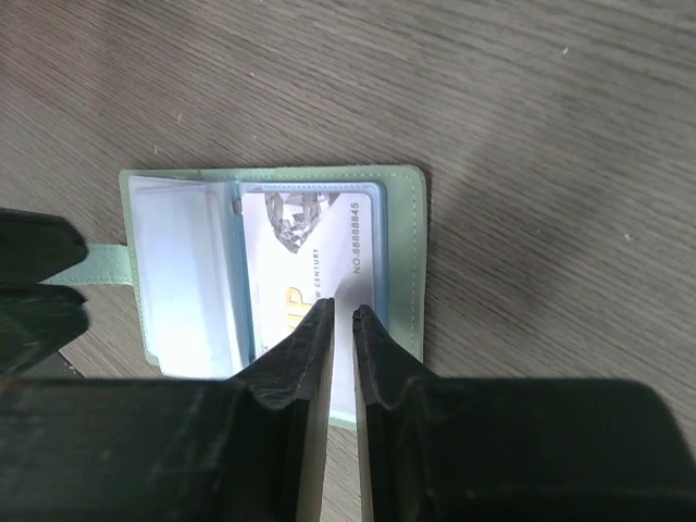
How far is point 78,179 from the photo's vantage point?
0.234 m

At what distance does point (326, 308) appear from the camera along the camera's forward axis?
0.139 metres

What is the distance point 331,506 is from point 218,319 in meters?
0.100

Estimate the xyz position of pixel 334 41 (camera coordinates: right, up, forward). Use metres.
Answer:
(-0.005, 0.074, 0.144)

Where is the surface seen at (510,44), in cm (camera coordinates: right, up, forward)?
(4.5, 6.1, 11.9)

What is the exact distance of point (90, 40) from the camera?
0.668 ft

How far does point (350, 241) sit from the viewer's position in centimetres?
15.0

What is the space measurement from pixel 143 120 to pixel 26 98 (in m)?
0.101

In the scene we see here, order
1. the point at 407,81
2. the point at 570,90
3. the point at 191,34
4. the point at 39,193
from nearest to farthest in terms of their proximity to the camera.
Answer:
1. the point at 570,90
2. the point at 407,81
3. the point at 191,34
4. the point at 39,193

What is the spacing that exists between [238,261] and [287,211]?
3.4 centimetres

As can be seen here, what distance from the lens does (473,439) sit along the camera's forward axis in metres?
0.031

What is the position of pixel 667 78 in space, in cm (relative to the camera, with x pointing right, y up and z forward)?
(7.9, 4.5, 10.4)

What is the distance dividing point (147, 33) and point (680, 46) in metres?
0.194

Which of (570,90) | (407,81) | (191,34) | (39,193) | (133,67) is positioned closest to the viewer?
(570,90)

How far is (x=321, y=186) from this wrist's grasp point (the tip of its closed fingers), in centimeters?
4.5

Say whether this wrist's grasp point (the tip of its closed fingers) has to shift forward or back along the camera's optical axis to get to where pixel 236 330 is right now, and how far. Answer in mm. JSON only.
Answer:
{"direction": "forward", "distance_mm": 32}

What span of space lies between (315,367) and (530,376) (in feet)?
0.269

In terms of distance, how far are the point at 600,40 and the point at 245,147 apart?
0.125 m

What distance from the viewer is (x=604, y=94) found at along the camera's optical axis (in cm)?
11.1

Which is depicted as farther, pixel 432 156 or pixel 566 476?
pixel 432 156

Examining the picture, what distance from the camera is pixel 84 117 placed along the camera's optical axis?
21.9 cm

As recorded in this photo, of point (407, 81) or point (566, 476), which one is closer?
point (566, 476)

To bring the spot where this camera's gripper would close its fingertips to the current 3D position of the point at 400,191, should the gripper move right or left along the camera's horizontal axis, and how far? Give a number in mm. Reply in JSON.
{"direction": "right", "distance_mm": 20}

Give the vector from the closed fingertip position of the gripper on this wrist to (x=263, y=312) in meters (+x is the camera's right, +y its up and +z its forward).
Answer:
(-0.033, -0.003, 0.026)

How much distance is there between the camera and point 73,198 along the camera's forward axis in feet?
0.789

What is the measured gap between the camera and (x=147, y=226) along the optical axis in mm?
199
